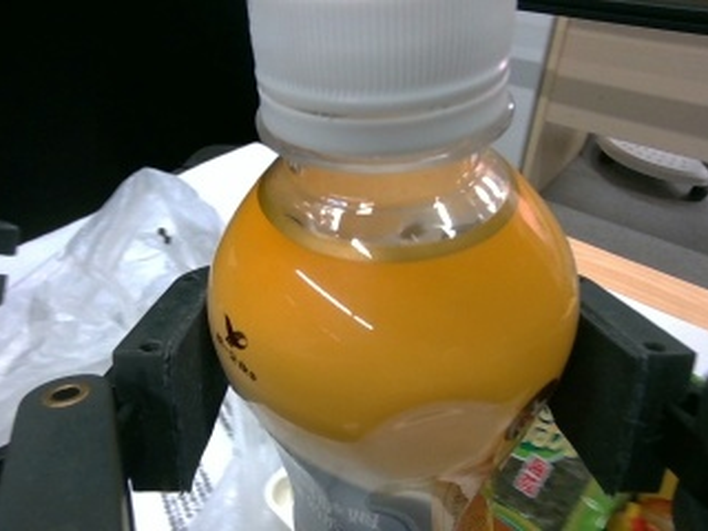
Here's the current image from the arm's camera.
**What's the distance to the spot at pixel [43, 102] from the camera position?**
The spot at pixel [43, 102] appears at a camera distance of 112.3 centimeters.

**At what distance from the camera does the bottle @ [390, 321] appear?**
The z-distance from the camera to the bottle @ [390, 321] is 6.2 centimeters.

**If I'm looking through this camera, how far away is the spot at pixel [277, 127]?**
The depth of the spot at pixel [277, 127] is 6.1 centimeters.

